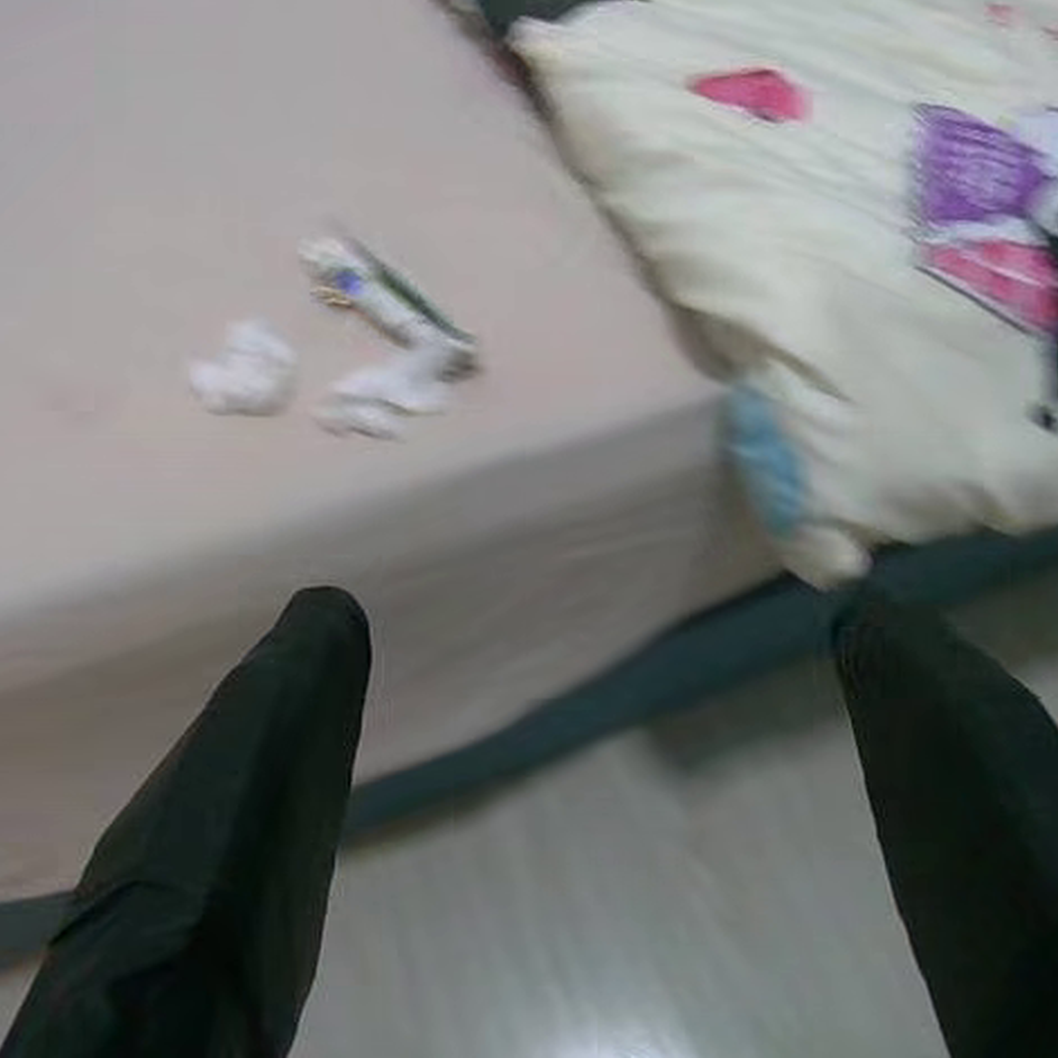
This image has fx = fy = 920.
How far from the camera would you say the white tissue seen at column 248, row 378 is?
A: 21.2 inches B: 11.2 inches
A
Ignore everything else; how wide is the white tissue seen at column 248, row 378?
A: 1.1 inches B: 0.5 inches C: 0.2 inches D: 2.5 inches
D
